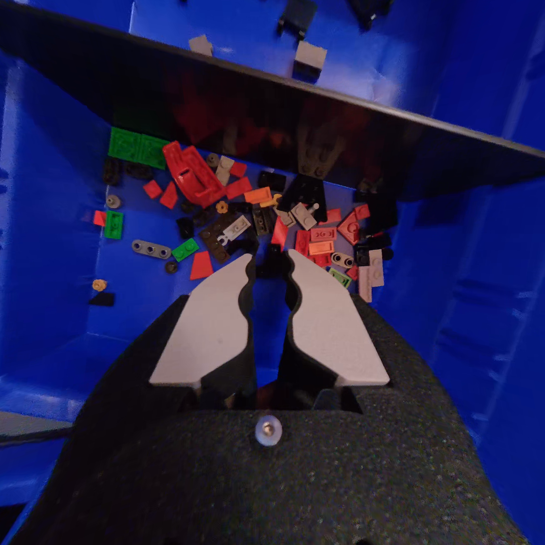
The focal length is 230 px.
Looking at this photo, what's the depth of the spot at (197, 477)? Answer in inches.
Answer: 1.7 inches
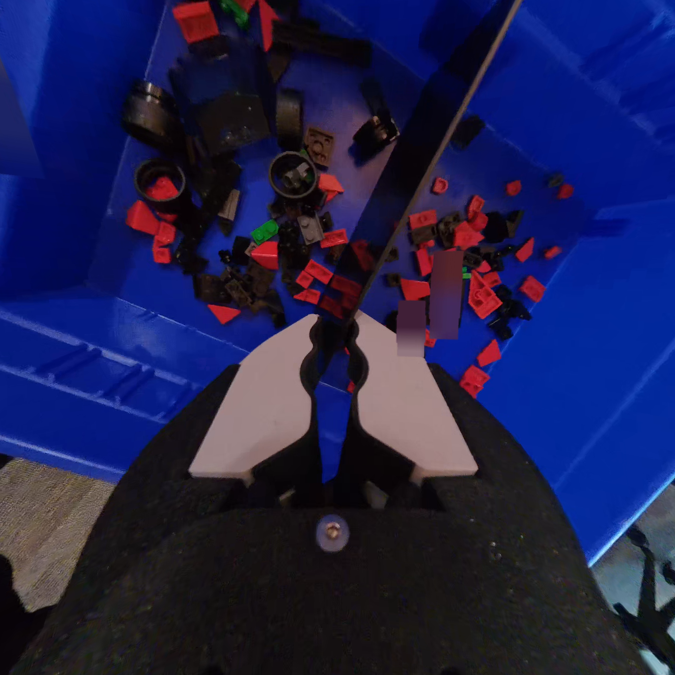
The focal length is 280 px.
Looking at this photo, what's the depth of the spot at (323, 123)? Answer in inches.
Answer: 6.1 inches
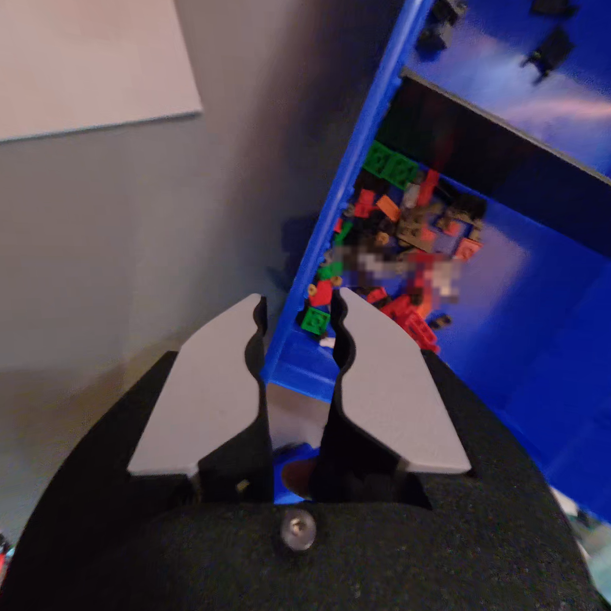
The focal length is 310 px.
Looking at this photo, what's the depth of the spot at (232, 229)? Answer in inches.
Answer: 7.2 inches
